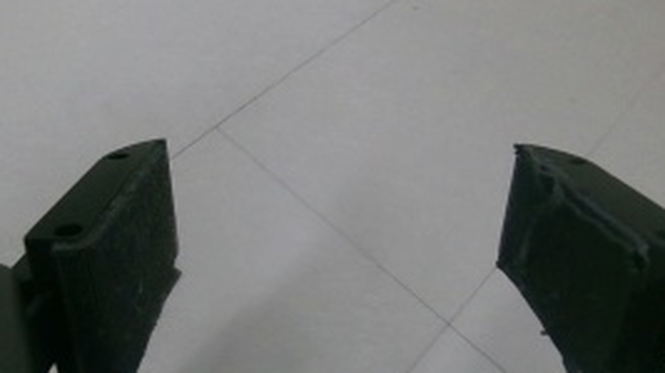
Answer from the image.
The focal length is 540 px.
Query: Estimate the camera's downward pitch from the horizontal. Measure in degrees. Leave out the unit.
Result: 56
